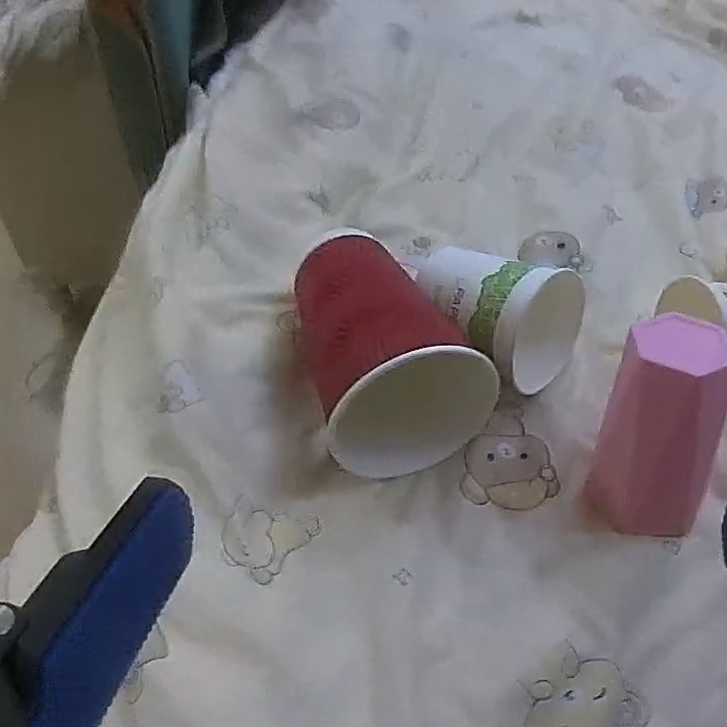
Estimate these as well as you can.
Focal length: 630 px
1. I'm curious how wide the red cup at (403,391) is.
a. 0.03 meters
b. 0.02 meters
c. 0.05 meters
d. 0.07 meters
d
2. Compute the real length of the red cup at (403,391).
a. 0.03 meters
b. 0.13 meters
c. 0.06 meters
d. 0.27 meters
b
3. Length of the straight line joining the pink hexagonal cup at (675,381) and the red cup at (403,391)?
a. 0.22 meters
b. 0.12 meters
b
